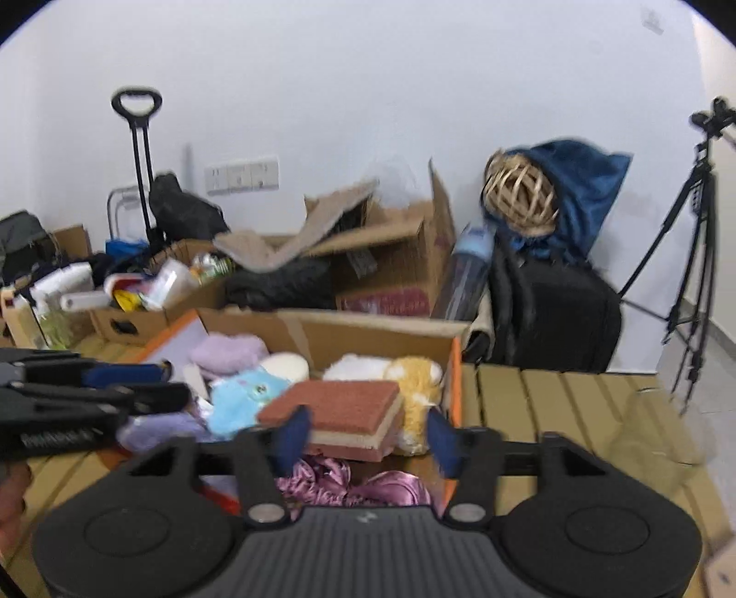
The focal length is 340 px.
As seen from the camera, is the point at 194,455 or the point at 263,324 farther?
the point at 263,324

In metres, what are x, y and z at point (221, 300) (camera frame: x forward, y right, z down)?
(0.555, -0.259, -0.056)

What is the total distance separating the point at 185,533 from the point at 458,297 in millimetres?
517

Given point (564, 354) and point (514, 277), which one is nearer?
point (514, 277)

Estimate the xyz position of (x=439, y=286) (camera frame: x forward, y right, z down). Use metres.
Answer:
(0.564, 0.117, -0.078)

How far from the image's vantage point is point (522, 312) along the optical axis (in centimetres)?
40.1

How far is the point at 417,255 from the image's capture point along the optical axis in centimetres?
55.8

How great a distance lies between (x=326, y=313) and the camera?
488 mm

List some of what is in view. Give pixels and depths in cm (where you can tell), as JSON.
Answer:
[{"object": "slatted wooden table", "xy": [552, 405], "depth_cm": 34.8}, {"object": "cardboard box", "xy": [455, 368], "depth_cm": 29.7}, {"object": "pink satin cloth", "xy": [396, 489], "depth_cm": 20.4}, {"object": "tripod", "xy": [709, 207]}, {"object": "wicker ball", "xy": [520, 196], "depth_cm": 67.9}, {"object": "clear glass", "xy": [652, 428]}]

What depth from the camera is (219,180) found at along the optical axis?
927 millimetres

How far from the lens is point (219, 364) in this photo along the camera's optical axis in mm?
364

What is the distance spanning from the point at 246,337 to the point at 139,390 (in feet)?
0.78

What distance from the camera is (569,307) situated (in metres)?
0.56

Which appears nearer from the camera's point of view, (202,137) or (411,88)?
(411,88)

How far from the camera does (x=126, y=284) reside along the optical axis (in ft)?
1.64

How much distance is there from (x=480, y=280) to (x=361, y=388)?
13.94 inches

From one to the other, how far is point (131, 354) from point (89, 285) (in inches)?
8.10

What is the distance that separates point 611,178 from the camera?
22.42 inches
